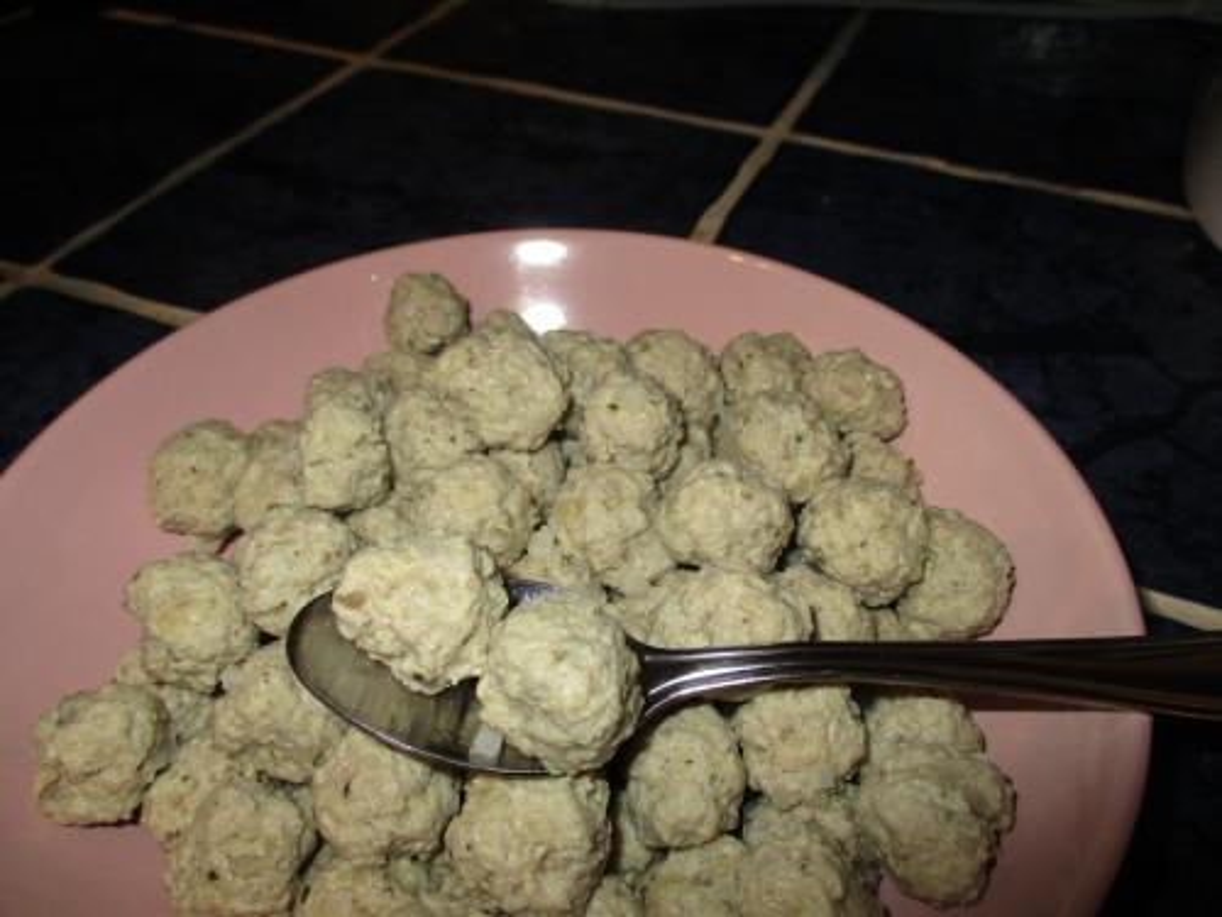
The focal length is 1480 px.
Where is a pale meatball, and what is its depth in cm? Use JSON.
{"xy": [560, 683], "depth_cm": 23.4}
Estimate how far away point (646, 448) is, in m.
0.27
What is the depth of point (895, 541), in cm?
26.3
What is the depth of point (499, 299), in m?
0.31
